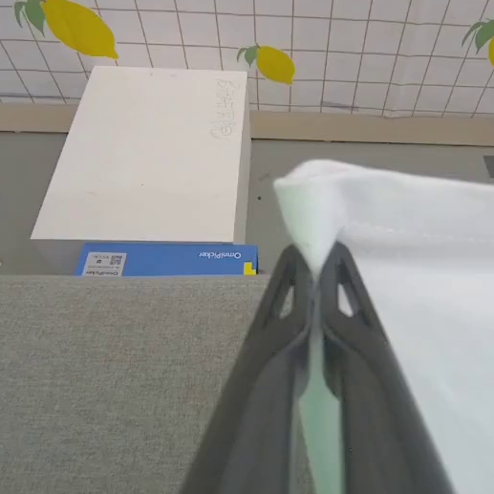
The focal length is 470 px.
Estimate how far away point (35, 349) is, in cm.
23.5
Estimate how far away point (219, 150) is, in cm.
60.4
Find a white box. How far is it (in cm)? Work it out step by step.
Position in the image: (148, 184)
Opposite edges: (55, 168), (247, 175)
Size in the image = sqrt((247 - 55)**2 + (175 - 168)**2) = 192 px
True size ~ 23.7 cm
Distance from the camera = focal length * true size / size in the image = 470 * 23.7 / 192 = 58.0 cm
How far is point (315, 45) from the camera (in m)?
0.657
